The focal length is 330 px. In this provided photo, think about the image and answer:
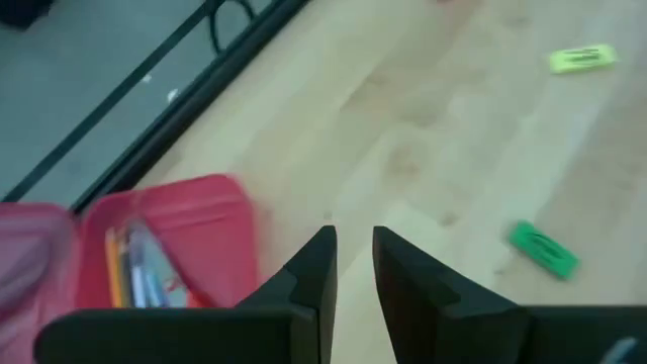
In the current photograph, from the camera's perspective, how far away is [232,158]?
1.006 feet

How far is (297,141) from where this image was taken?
0.30 metres

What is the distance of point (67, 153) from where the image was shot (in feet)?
4.60

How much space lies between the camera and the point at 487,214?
259 millimetres

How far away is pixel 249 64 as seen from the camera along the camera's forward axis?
341 mm

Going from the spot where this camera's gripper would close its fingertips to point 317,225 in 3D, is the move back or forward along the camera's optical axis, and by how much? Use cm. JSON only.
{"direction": "forward", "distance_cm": 16.4}

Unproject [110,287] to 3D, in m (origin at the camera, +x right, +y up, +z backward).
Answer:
(-0.175, -0.084, -0.264)

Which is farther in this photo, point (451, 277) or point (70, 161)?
point (70, 161)

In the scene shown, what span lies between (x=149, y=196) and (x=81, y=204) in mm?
69

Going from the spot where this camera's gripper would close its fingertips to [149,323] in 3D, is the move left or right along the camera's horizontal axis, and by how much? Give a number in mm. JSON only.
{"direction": "left", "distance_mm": 30}

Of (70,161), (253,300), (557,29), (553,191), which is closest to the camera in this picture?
(253,300)

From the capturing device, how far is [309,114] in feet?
1.02

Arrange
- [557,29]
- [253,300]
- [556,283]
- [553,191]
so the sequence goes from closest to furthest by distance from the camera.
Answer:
[253,300]
[556,283]
[553,191]
[557,29]

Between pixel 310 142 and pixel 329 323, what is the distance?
23.5 cm

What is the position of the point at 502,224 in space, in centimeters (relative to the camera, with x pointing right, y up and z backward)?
(13.9, -3.1, -25.5)

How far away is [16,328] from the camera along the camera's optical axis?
0.830ft

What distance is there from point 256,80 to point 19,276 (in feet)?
0.86

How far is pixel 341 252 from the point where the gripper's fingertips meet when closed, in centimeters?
15.8

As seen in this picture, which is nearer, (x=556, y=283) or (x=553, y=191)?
(x=556, y=283)

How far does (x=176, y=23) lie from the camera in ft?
5.16

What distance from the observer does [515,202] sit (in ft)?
0.85

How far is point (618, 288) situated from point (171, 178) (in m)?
0.37

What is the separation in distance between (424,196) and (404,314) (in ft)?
0.68

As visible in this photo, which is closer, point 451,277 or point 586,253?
point 451,277

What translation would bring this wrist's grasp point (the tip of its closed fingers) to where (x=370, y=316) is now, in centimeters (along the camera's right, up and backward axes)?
(2.3, -8.0, -13.5)

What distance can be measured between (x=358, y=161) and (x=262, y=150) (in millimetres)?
90

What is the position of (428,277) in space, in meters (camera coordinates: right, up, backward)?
(0.022, -0.020, -0.070)
